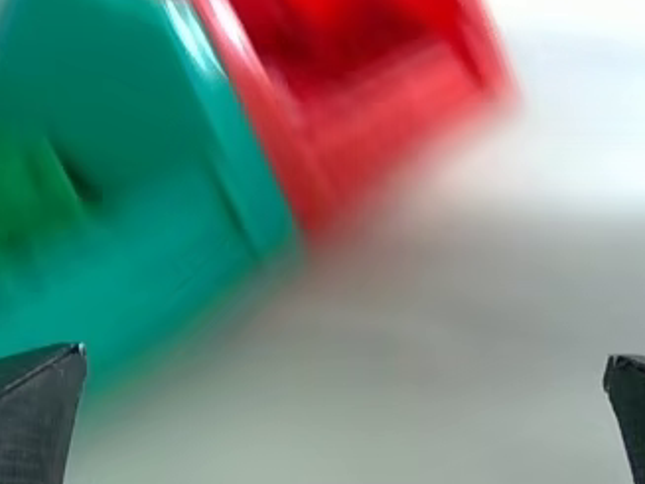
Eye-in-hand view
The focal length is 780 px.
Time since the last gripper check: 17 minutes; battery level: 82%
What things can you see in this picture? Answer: A teal container with something green inside, a red container, a pale surface and two dark gripper tips.
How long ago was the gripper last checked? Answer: 17 minutes ago
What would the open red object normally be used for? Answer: Holding or storing small items
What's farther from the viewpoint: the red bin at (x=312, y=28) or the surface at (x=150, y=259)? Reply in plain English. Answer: It would be the red bin at (x=312, y=28).
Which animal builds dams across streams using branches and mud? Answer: The beaver
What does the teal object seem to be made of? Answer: Shiny plastic
